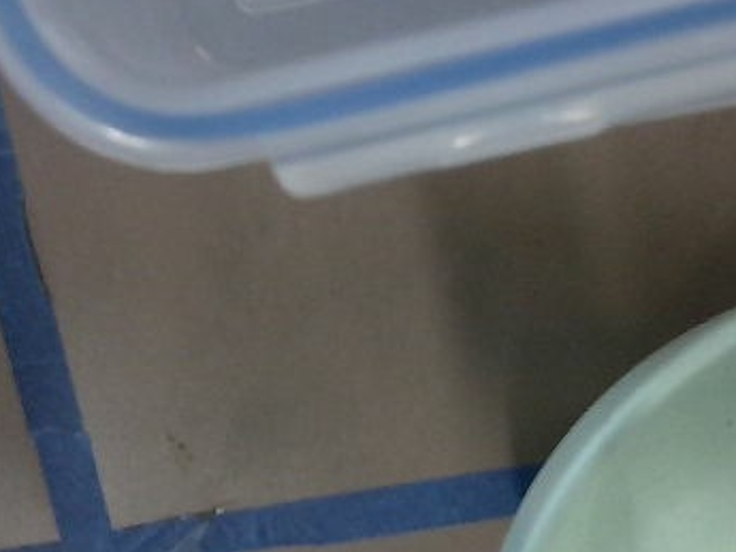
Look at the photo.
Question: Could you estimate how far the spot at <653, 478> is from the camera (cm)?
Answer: approximately 17.0 cm

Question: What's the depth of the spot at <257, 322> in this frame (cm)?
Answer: approximately 18.1 cm

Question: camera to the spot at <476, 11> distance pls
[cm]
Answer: approximately 16.9 cm

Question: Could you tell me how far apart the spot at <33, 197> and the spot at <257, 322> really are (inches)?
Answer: approximately 1.8 in

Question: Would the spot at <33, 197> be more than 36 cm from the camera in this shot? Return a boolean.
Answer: false

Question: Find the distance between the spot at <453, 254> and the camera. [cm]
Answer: approximately 17.8 cm

